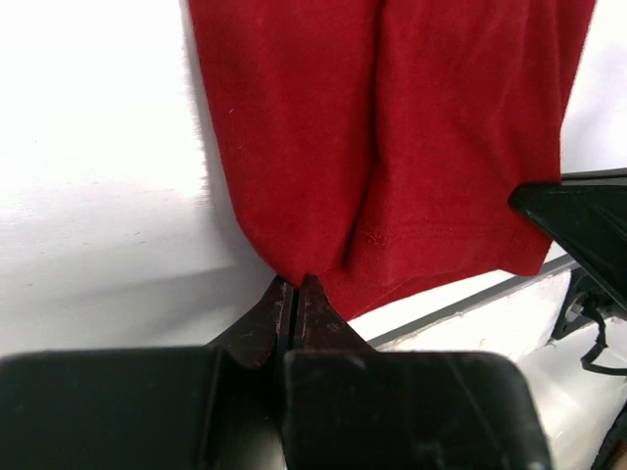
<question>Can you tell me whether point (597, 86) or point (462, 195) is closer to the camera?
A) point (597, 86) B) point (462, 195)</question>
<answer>B)</answer>
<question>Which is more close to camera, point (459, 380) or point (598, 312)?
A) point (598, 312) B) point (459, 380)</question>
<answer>B)</answer>
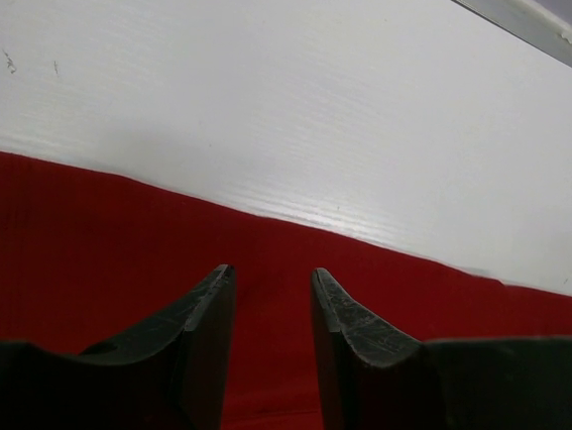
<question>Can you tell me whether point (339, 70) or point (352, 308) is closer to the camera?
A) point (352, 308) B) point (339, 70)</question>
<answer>A)</answer>
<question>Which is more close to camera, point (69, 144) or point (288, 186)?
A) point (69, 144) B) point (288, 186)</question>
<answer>A)</answer>
